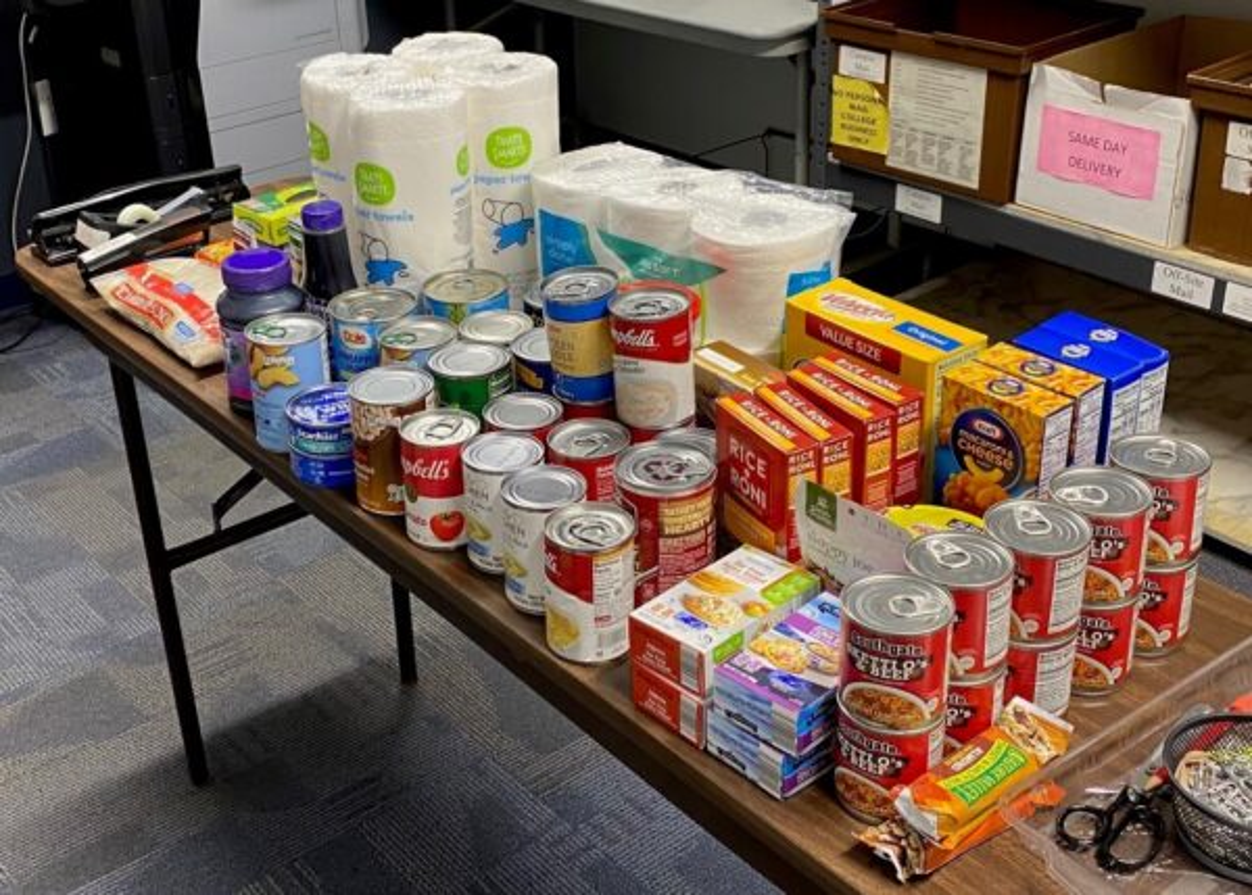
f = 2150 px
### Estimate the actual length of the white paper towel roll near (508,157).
0.27 m

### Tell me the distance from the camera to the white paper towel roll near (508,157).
2.29 m

